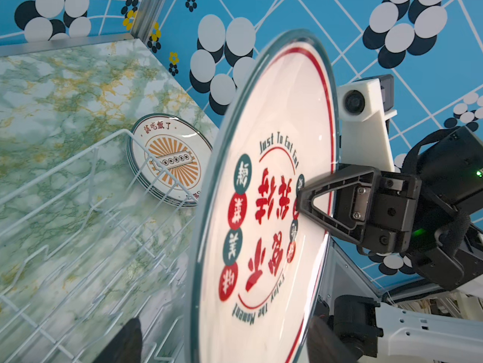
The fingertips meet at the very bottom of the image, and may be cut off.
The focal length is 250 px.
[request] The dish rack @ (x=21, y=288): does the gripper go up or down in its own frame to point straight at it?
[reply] down
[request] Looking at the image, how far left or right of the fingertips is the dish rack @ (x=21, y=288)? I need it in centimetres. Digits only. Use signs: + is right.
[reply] -23.6
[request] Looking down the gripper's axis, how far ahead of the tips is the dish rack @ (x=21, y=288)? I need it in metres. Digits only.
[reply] 0.156
